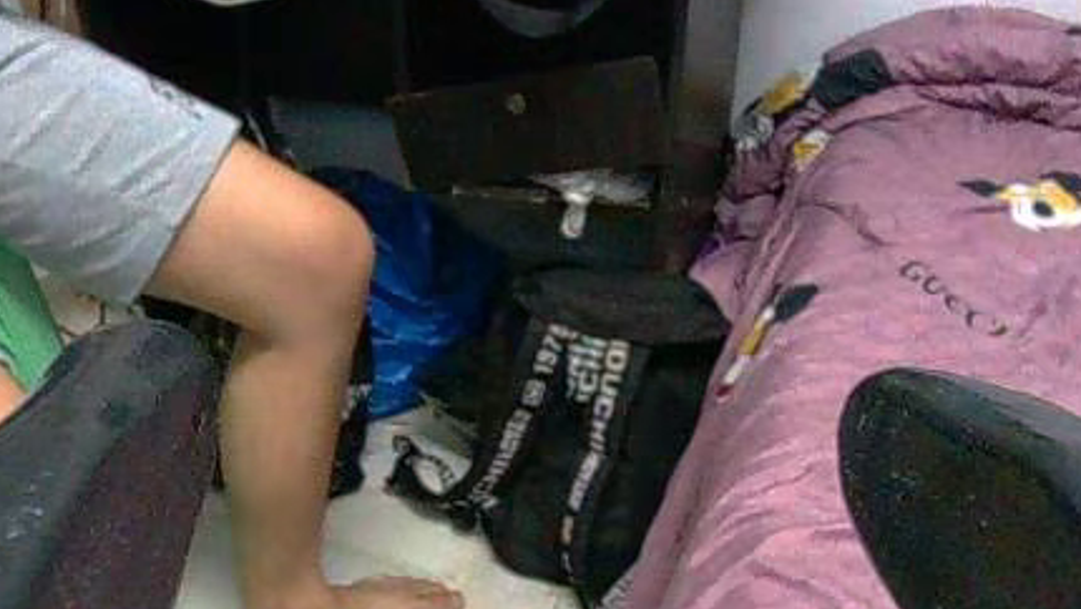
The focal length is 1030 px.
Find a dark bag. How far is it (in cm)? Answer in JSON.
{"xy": [599, 366], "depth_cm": 109.0}
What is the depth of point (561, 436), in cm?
113.2
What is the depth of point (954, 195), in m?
1.015
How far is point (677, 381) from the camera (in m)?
1.082
